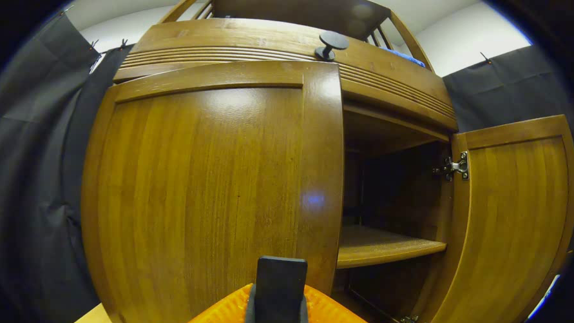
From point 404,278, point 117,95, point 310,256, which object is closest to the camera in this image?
point 310,256

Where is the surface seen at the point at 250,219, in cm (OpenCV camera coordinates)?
(-3.1, 5.5, 16.4)

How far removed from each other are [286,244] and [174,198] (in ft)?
0.37

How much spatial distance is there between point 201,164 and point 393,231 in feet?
1.55

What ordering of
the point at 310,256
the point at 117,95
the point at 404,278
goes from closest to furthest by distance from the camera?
1. the point at 310,256
2. the point at 117,95
3. the point at 404,278

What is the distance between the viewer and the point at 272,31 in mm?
256

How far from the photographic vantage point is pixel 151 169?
17.4cm

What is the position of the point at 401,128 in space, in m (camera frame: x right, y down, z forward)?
(0.188, -0.066, 0.300)

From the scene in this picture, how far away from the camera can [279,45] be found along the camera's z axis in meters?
0.25

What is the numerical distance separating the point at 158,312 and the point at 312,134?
10.69 inches

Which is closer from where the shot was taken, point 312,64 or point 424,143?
point 312,64

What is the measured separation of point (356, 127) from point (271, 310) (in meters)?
0.33

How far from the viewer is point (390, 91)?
0.885ft

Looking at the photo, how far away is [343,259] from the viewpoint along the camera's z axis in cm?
22.8

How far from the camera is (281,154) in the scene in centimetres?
17.4

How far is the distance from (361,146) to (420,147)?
0.516 feet

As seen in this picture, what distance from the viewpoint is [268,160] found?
6.83 inches

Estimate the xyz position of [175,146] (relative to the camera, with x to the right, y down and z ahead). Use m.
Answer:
(-0.107, -0.020, 0.179)

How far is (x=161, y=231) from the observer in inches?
6.30

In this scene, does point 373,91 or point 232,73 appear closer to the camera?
point 232,73

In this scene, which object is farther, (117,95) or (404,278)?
(404,278)

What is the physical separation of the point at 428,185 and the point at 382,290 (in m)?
0.32

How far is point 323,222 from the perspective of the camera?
0.16m
